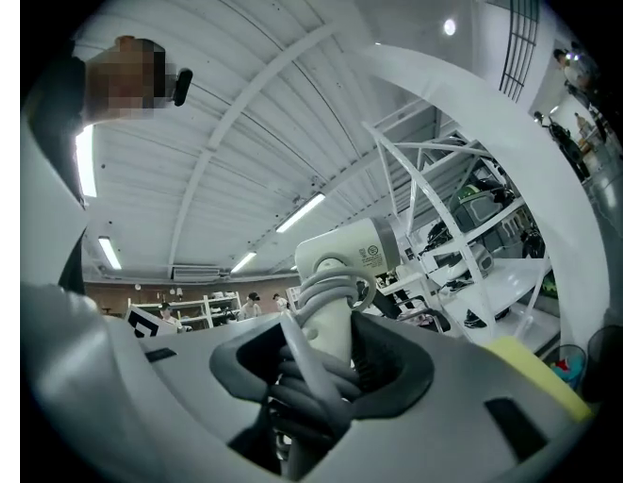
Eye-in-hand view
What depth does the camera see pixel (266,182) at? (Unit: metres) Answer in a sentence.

Pixel (266,182) sits about 2.11 meters away.

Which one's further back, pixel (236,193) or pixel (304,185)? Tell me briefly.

Probably pixel (304,185).

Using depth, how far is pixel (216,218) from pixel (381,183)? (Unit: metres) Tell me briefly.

roughly 3.70 meters

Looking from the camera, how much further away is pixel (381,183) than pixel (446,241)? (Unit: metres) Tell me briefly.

Roughly 1.89 meters.

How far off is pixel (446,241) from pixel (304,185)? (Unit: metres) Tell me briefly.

approx 2.34 meters

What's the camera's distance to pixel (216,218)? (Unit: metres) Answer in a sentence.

Pixel (216,218) sits about 2.28 meters away.

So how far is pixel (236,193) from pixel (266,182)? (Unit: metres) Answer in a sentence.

The distance is about 0.52 meters.

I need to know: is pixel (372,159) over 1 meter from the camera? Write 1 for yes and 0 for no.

1

